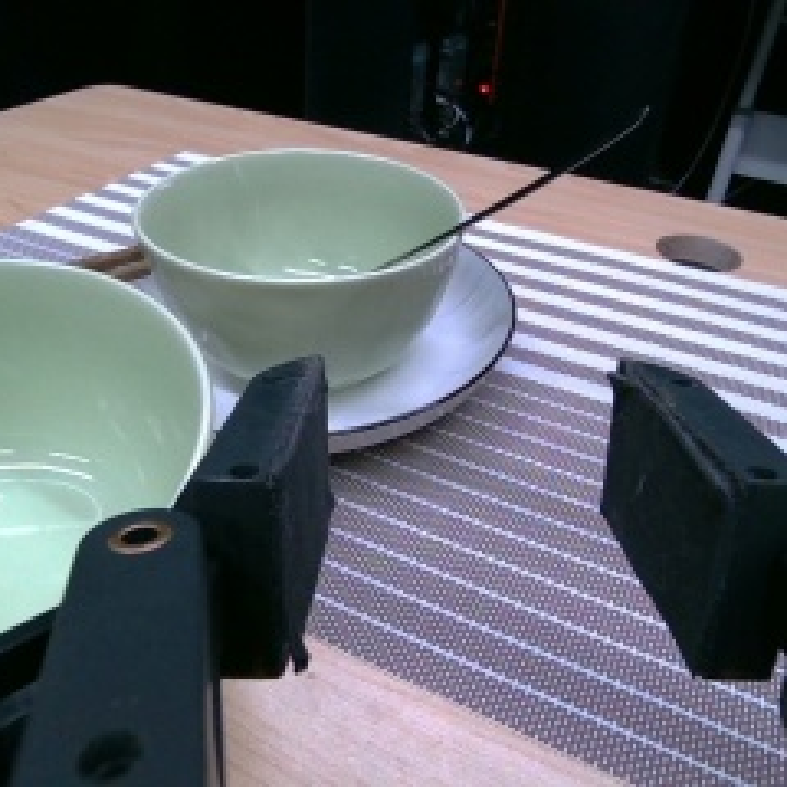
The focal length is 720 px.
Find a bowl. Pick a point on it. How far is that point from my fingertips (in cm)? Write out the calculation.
Where the fingertips would meet: at (466, 435), depth ≈ 11.2 cm
Bowl: at (270, 224), depth ≈ 31.7 cm
Ahead = object depth - fingertip depth = 31.7 - 11.2 = 20.5 cm
Right of the fingertips ≈ -7.1 cm
Down from the fingertips ≈ -8.2 cm
Straight-line distance = √(ahead² + right² + down²) = √(20.5² + (-7.1)² + (-8.2)²) = 23.2 cm
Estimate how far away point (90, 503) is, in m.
0.19
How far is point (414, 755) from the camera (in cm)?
17.9
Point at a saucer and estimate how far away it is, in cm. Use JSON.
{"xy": [444, 349], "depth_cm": 30.7}
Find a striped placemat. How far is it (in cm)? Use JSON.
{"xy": [483, 598], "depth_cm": 21.7}
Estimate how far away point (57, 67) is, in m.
1.26
